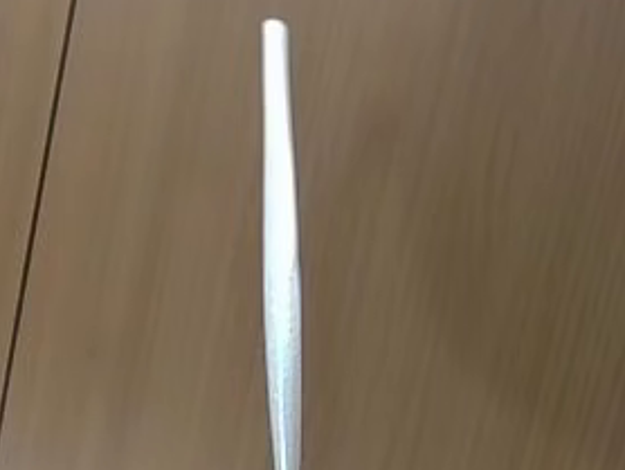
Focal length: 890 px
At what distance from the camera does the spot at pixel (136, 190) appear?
23.4 inches

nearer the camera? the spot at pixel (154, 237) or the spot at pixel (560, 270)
the spot at pixel (560, 270)

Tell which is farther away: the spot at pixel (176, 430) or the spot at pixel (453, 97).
the spot at pixel (176, 430)

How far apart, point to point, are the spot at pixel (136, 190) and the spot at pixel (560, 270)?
11.3 inches

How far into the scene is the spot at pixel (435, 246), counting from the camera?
19.0 inches

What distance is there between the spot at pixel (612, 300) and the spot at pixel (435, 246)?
3.7 inches

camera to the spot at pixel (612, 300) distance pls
17.2 inches

